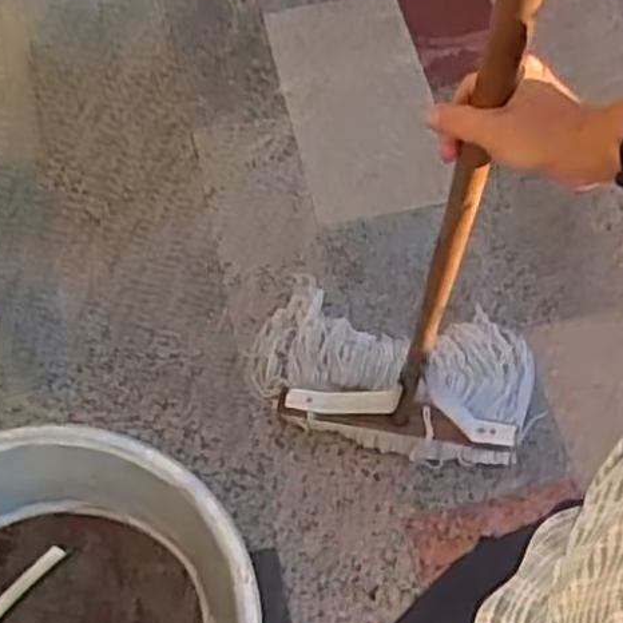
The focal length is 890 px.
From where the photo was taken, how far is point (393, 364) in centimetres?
147.2

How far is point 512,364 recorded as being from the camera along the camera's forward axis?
152.2 centimetres

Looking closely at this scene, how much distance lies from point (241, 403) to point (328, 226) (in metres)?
0.398

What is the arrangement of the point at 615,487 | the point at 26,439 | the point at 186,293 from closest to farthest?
the point at 615,487
the point at 26,439
the point at 186,293

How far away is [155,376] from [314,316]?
0.976 ft

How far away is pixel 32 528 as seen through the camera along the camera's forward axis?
1405mm

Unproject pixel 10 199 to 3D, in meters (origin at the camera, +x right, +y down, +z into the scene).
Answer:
(-0.572, -0.207, 1.740)

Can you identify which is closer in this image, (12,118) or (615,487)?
(615,487)

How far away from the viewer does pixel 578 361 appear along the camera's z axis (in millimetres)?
1570

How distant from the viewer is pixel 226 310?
1617mm

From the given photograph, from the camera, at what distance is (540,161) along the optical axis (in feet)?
2.152

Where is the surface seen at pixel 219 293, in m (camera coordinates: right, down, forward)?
(-0.166, -0.030, 1.637)

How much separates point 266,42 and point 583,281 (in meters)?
0.843

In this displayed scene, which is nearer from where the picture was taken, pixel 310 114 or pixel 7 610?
pixel 7 610

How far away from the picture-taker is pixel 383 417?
55.36 inches

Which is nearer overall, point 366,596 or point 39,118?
point 366,596

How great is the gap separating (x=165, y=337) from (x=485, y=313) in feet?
1.904

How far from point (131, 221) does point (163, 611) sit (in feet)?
2.497

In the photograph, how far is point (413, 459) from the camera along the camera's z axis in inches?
57.36

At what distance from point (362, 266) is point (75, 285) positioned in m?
0.527

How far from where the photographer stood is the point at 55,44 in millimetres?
1938

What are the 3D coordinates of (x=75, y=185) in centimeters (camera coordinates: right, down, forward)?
(-45.5, -23.9, 176.8)

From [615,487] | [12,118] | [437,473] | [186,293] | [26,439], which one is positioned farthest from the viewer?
[12,118]
